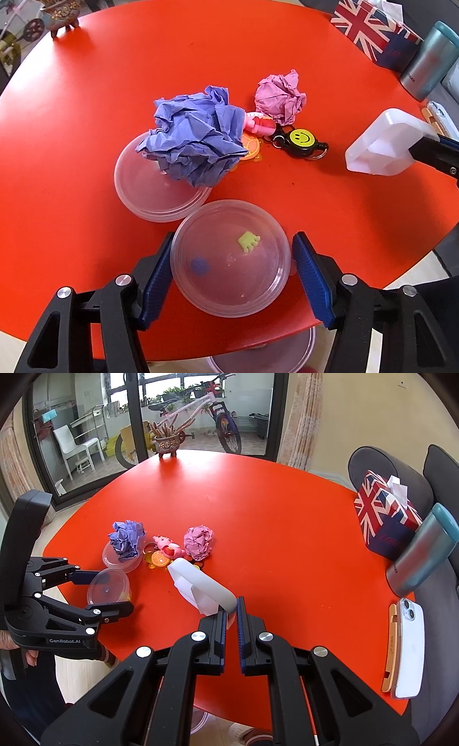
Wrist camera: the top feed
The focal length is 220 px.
how far is it the pink toy keychain near [260, 125] to the red rounded worktop near [57, 156]
0.17m
how far is it the crumpled purple paper ball near [195, 141] to the black smiley-face badge reel near [302, 143]
0.09m
how far is it the crumpled pink paper ball near [280, 97] to the spot at [272, 183]
0.06m
how far is it the spot at [284, 88] to the spot at [271, 62]
0.10m
how far is it the spot at [377, 88] to the spot at [129, 130]
0.32m
how far is it the spot at [227, 258] to the spot at [57, 234]
0.12m
Work out which of the crumpled purple paper ball near [195, 141] and the black smiley-face badge reel near [302, 143] is closer to the camera.
the crumpled purple paper ball
Range to the crumpled pink paper ball near [280, 97]?
0.15m
